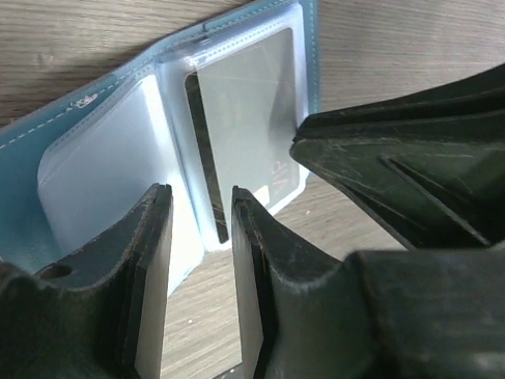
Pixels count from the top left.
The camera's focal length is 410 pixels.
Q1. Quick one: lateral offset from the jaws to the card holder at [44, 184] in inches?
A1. left 1.9 inches

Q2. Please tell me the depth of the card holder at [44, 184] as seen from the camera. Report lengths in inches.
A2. 5.1 inches

